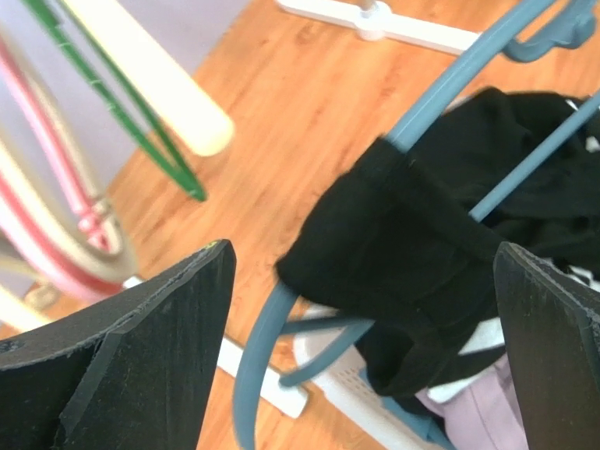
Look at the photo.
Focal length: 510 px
Measured from the fingertips, the black cloth @ 389,258 is 5.0 cm away.
